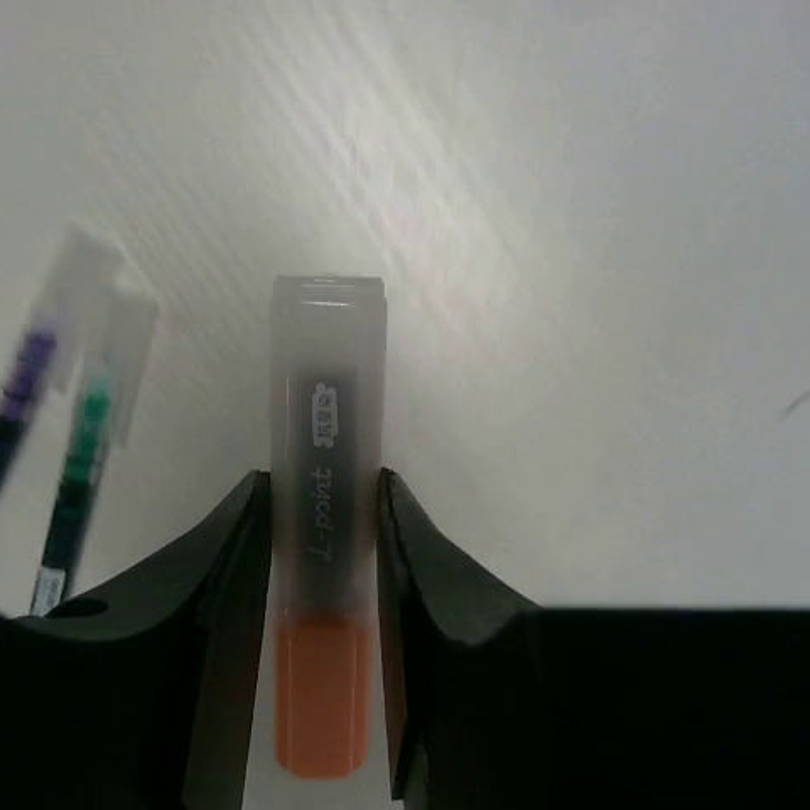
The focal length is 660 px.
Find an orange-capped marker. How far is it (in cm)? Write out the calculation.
Pixel: (324, 388)
Opposite edges: (329, 279), (329, 778)
Span in pixels = 778 - 279 = 499 px
True span ≈ 11.6 cm
Depth = focal length × true span / span in pixels = 660 × 11.6 / 499 = 15.3 cm
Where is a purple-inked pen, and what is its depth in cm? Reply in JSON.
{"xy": [5, 431], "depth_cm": 18.6}
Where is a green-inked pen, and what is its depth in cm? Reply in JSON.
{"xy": [86, 446], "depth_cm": 18.8}
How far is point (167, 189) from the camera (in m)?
0.18
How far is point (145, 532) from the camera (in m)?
0.19
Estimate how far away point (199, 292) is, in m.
0.18
